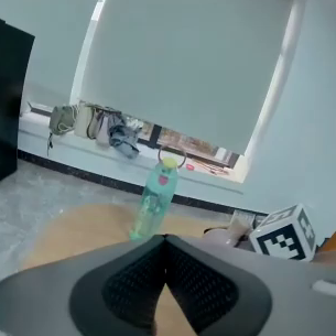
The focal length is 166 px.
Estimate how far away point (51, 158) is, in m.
1.31
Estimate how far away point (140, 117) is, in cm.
148.7
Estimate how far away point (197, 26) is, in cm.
123.9
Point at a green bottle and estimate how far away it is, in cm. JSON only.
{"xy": [156, 197], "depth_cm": 39.4}
